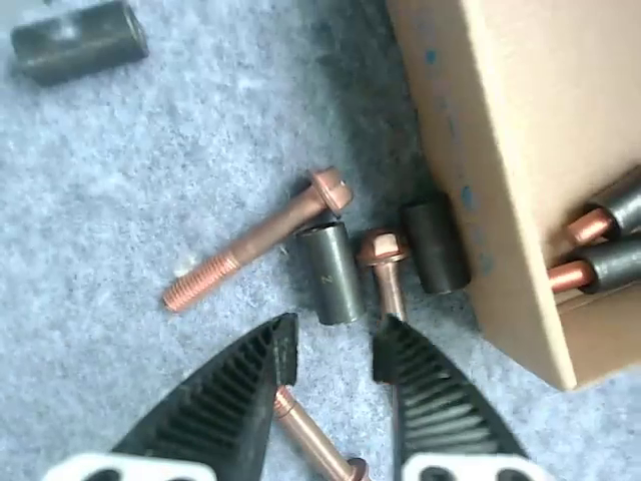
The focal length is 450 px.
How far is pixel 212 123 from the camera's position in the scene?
0.510 ft

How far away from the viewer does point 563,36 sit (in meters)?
0.167

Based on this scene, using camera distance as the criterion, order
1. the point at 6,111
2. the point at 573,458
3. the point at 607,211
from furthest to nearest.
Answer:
the point at 573,458 > the point at 607,211 > the point at 6,111

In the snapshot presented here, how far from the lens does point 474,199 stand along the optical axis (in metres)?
0.142

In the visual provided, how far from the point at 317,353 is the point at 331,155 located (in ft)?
0.243

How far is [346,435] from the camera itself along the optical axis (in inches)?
6.97

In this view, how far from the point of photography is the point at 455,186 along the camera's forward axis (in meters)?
0.152

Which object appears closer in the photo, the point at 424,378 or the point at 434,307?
the point at 424,378

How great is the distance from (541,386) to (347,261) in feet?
0.336

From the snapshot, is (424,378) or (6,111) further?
(6,111)

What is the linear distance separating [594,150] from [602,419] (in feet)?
0.374

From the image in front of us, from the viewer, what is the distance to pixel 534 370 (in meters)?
0.146

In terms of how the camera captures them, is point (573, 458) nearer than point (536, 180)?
No

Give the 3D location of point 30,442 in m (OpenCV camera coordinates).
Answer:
(-0.107, 0.071, 0.160)

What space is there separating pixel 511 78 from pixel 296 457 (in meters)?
0.164

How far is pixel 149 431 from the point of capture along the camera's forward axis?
0.265ft

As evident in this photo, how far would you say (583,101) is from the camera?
17.2cm

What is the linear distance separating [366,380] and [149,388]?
8.0cm

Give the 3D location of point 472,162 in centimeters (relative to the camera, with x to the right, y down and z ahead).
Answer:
(4.2, -2.3, 13.4)

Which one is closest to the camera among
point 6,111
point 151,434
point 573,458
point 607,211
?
point 151,434

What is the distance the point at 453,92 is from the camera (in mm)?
130

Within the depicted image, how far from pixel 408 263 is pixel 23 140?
138 millimetres

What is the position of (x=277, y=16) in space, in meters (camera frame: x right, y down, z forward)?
(-0.018, -0.076, 0.154)
